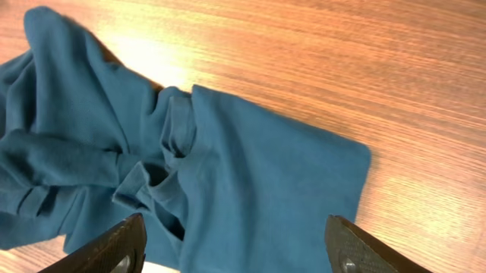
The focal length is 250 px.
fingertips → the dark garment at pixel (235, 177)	16.2 centimeters
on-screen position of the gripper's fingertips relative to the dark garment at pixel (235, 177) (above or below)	below
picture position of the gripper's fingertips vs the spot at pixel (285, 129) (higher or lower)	lower
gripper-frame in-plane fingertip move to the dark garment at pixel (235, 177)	left: 0.6 centimeters and down: 7.5 centimeters
